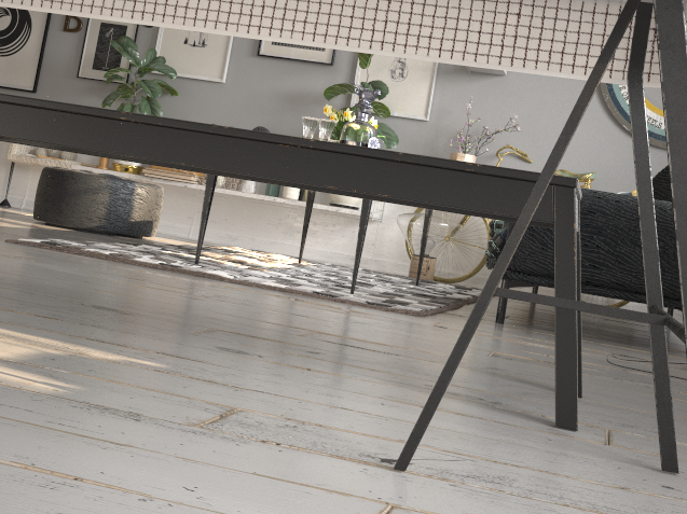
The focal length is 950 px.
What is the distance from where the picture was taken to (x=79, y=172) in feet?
18.4

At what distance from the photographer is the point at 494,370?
2.39 metres

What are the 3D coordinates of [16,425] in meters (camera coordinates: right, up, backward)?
(-0.39, -0.20, -1.21)

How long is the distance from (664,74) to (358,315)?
249 centimetres

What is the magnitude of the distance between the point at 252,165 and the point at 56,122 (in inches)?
17.7

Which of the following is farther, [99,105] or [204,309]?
[99,105]

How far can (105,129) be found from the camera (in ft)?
6.64

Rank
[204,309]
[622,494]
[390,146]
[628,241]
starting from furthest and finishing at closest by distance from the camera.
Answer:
[390,146]
[628,241]
[204,309]
[622,494]

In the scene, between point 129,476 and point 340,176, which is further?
point 340,176

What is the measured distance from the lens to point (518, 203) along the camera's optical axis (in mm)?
1794

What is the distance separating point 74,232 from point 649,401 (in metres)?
3.94

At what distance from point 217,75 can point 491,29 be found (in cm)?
560

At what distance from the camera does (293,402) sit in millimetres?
1607

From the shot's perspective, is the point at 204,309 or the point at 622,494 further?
the point at 204,309

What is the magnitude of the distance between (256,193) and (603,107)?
253 cm

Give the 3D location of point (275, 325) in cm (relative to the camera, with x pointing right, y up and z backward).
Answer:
(-18, -18, -261)

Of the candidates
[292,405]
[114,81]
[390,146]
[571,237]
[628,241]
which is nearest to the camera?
[292,405]

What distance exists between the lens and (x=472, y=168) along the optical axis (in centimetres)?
182

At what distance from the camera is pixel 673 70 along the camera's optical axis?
82 centimetres

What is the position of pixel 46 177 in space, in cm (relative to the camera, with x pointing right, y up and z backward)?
(-173, 47, -571)

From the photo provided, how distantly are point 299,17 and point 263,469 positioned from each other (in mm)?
870

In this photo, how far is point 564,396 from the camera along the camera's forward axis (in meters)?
1.74

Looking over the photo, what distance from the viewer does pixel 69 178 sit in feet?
18.4
